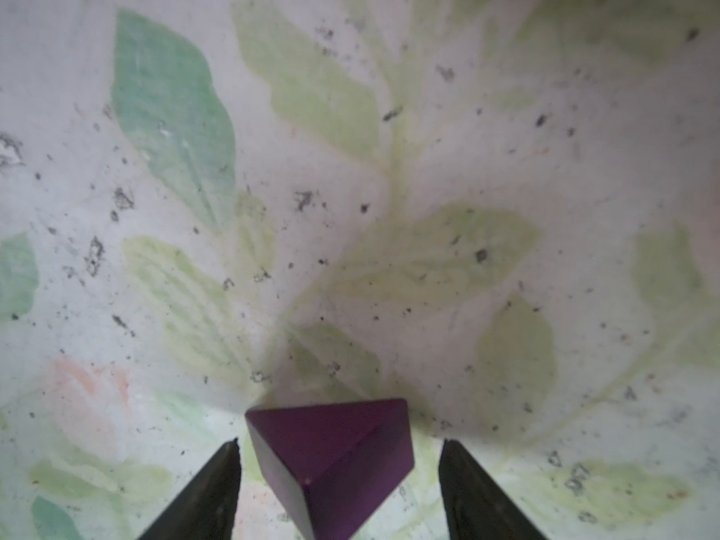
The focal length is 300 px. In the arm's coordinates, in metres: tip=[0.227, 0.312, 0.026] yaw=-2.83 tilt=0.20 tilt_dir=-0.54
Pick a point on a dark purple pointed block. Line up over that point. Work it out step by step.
Dark purple pointed block: pixel (333, 458)
Where the gripper would land: (336, 460)
Offset right in the image ≈ 0.000 m
Offset up in the image ≈ 0.009 m
Image right, in the arm's axes = (cos(yaw), sin(yaw)) = (cos(-2.83), sin(-2.83)) = (-0.952, -0.307)
Image up, in the arm's axes = (-sin(yaw), cos(yaw)) = (0.307, -0.952)
Move = offset right * image right + offset up * image up = 0.000 * (-0.952, -0.307) + 0.009 * (0.307, -0.952) = (0.003, -0.009) m
Goal = tip + move = (0.227, 0.312) + (0.003, -0.009) = (0.230, 0.303) m
Distance to move = sqrt(0.003^2 + (-0.009)^2) = 0.009 m
Lined up before the move (within 0.02 m)? 0.009 < 0.02, so yes
